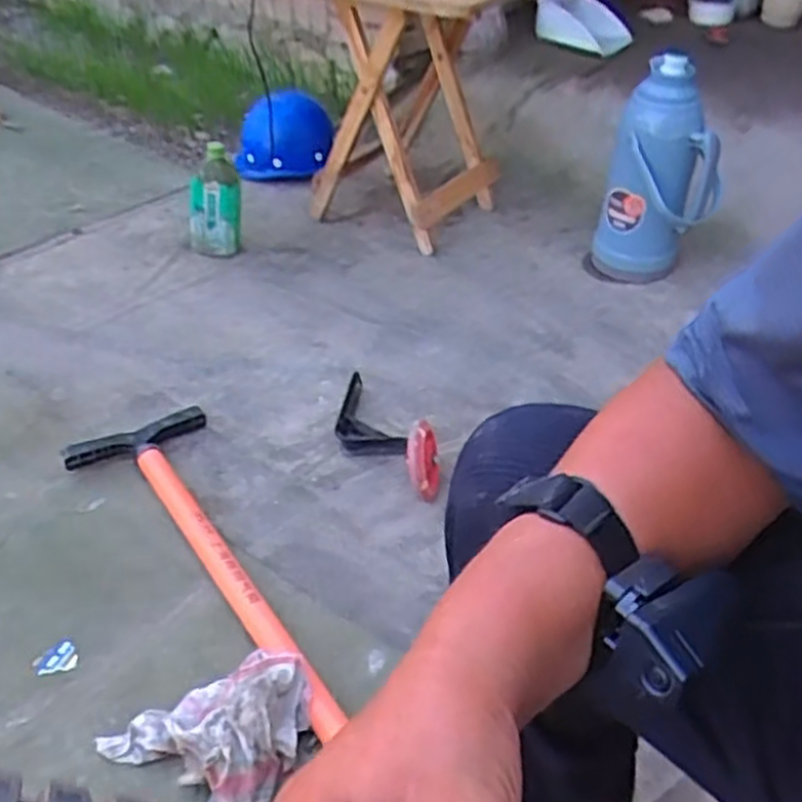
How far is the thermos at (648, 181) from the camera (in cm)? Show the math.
Edges: (686, 54), (634, 282)
True span parallel to the image plane ~ 41.2 cm
Span in pixels = sqrt((686 - 634)**2 + (282 - 54)**2) = 234 px
Focal length ~ 800 px
Depth = focal length * true span / span in pixels = 800 * 41.2 / 234 = 140.9 cm
